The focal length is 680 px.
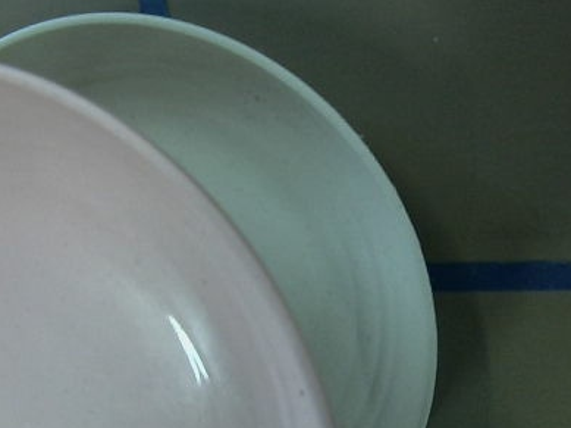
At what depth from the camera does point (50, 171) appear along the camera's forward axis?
0.17 meters

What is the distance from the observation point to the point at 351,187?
203 mm

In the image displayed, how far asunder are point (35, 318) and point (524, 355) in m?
0.14

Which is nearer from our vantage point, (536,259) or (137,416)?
(137,416)

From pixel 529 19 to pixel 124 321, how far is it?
138 millimetres

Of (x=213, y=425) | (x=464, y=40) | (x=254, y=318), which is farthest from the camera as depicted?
(x=464, y=40)

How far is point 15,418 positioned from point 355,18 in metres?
0.15

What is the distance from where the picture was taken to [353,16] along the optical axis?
0.671ft

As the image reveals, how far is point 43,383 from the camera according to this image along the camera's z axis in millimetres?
183

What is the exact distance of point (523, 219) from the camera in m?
0.20

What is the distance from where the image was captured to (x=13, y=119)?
0.17 m

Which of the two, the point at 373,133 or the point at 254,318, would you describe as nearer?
the point at 254,318

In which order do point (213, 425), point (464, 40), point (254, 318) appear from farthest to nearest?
1. point (464, 40)
2. point (213, 425)
3. point (254, 318)

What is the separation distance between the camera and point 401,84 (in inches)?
8.07

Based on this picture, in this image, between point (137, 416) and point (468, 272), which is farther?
point (468, 272)

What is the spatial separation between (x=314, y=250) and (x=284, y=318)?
0.228ft

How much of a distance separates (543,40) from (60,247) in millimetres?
143

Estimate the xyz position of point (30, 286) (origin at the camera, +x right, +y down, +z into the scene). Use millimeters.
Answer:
(-68, 19, 181)

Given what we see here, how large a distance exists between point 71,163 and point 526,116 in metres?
0.13

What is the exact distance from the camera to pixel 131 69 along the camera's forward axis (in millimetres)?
211

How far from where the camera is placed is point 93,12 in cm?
20.7

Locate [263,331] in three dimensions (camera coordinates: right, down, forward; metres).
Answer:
(-0.005, 0.026, 0.149)

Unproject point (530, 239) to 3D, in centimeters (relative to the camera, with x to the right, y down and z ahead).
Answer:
(7.3, 0.8, 20.3)
